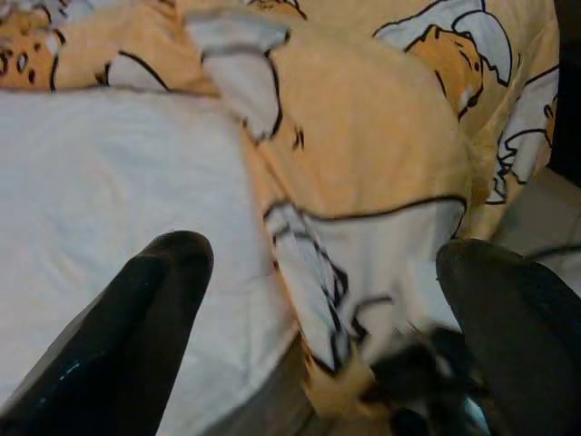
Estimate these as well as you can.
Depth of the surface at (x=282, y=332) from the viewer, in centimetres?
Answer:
The distance between the lens and the surface at (x=282, y=332) is 29.1 centimeters.
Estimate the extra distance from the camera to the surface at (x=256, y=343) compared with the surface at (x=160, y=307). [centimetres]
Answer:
The depth gap between the surface at (x=160, y=307) and the farther surface at (x=256, y=343) is 20.8 centimeters.
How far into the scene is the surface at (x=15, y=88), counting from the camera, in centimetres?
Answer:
The depth at the surface at (x=15, y=88) is 46.4 centimeters.
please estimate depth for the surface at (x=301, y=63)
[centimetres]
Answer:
The range from the camera to the surface at (x=301, y=63) is 37.2 centimeters.
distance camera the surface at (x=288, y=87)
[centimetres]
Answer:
In this image, the depth of the surface at (x=288, y=87) is roughly 36.8 centimeters.
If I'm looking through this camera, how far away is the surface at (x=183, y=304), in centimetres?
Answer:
The z-distance from the camera to the surface at (x=183, y=304) is 8.4 centimeters.
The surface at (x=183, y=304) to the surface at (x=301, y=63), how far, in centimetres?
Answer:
A straight line from the surface at (x=183, y=304) to the surface at (x=301, y=63) would be 33.9 centimeters long.
